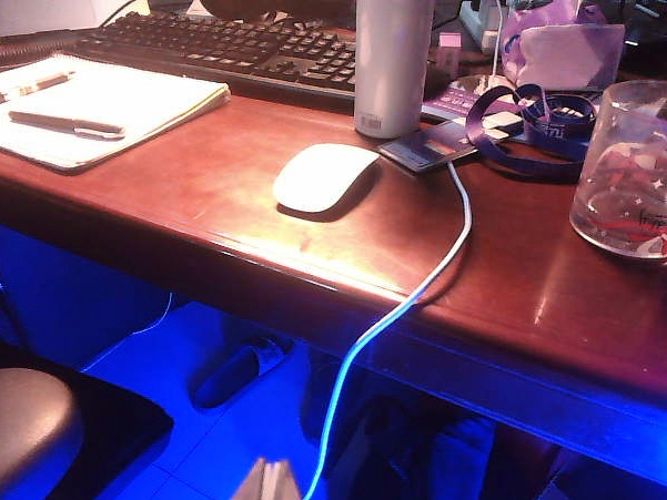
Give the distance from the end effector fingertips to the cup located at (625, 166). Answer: 11.6 inches
